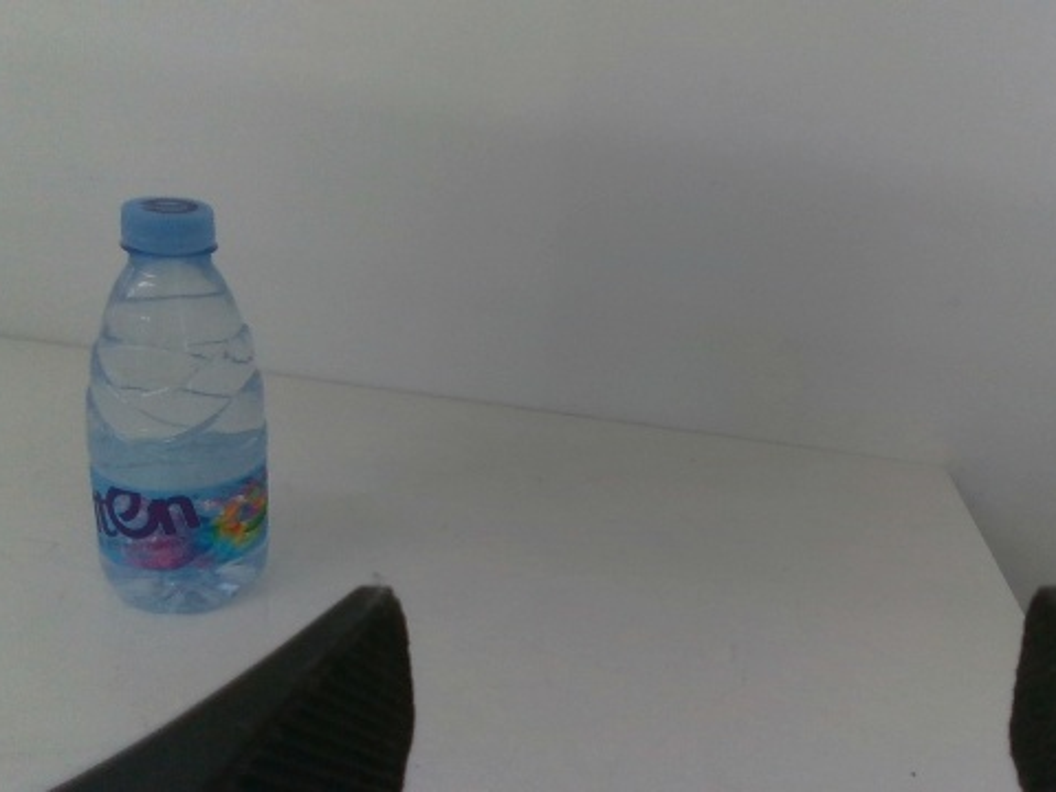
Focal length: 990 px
If someone looks at a mirrored copy of this photo, which side, left or right, should they search for the blue cap at (166, 223)?
Answer:
Right.
Would someone be mistaken to describe the bottle at (174, 416) as bigger than the blue cap at (166, 223)?
Answer:
No.
If the image were mirrored left to right before planning, on which side, right or left, would the blue cap at (166, 223) appear?
Answer:
Right.
Suppose the bottle at (174, 416) gets the label 'smaller item' and the blue cap at (166, 223) gets 'larger item'. Is that labeling mistaken?
Answer:
Yes.
With the gripper at the image centre, which of its sides is more likely to bump the bottle at (174, 416), left or right?
Answer:
Left.
